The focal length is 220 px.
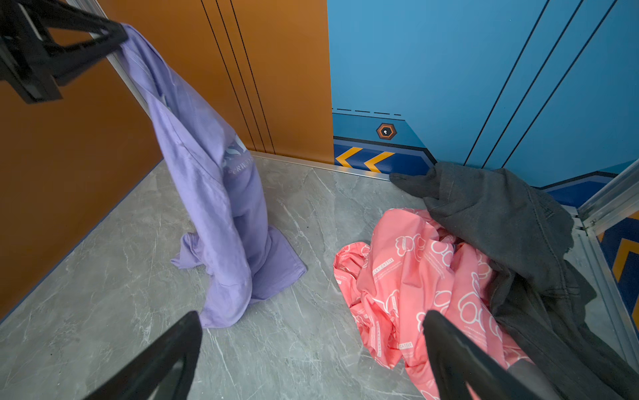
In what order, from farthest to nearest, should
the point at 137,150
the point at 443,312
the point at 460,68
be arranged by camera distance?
1. the point at 137,150
2. the point at 460,68
3. the point at 443,312

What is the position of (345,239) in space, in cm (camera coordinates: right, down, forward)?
(7.4, 9.5, 50.2)

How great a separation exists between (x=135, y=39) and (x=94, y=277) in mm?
535

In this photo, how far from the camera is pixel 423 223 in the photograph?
1.137 feet

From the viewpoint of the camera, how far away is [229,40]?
0.51 meters

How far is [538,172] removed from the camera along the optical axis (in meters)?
0.48

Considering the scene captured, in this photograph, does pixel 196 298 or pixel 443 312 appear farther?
pixel 196 298

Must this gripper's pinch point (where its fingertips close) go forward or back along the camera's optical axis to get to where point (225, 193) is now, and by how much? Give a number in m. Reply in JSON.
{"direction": "forward", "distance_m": 0.193}

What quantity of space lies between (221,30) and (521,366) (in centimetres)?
79.7

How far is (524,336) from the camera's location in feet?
0.93

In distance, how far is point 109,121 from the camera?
2.154 feet

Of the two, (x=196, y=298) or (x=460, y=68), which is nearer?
(x=460, y=68)

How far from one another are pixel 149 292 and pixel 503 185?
71.1 cm

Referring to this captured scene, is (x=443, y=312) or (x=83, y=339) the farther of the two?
(x=83, y=339)

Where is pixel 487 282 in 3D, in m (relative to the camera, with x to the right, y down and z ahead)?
(0.271, 0.128, 0.345)

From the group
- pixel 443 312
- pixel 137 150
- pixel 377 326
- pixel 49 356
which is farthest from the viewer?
pixel 137 150

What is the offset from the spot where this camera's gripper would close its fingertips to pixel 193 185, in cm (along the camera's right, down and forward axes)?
(-14.0, -5.9, 17.2)

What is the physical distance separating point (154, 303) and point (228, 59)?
1.769ft

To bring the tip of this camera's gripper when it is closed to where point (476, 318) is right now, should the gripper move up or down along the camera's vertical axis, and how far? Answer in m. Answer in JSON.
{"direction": "down", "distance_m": 0.086}

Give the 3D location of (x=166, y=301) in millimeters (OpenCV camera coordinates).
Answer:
(-301, 209, 464)

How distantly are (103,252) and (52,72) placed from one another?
522 mm

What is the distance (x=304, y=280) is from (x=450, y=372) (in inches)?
15.62

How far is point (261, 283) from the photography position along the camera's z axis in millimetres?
458

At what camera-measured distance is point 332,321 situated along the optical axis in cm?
40.7

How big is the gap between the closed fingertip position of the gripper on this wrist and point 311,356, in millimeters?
352

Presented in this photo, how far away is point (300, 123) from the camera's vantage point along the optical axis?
0.61 m

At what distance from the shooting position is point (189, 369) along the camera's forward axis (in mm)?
85
